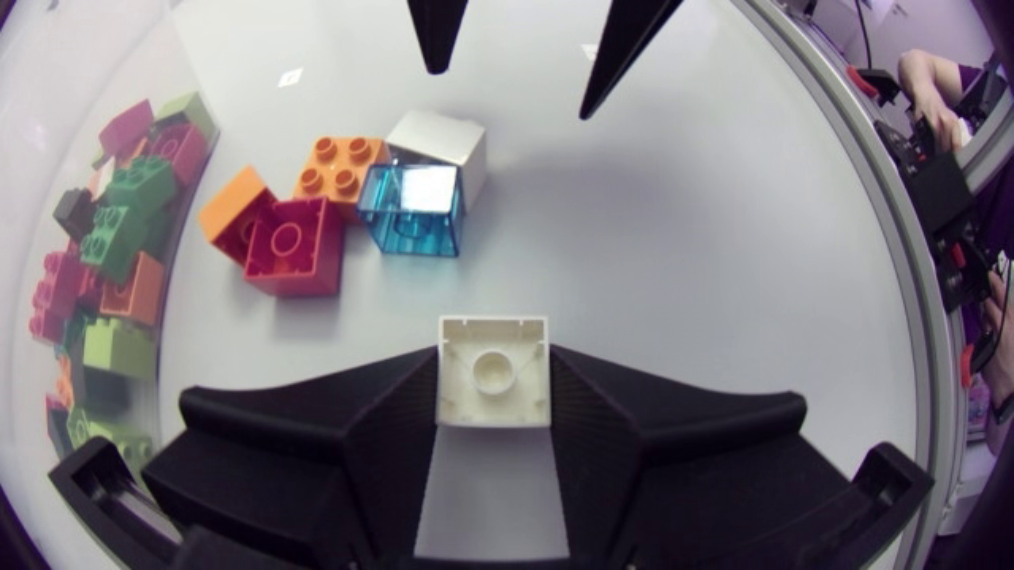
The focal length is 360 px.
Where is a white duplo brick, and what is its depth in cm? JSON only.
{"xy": [493, 368], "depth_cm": 10.1}
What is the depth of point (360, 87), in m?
0.18
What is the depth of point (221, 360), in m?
0.12
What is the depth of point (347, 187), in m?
0.12
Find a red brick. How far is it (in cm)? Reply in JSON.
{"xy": [292, 247], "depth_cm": 12.2}
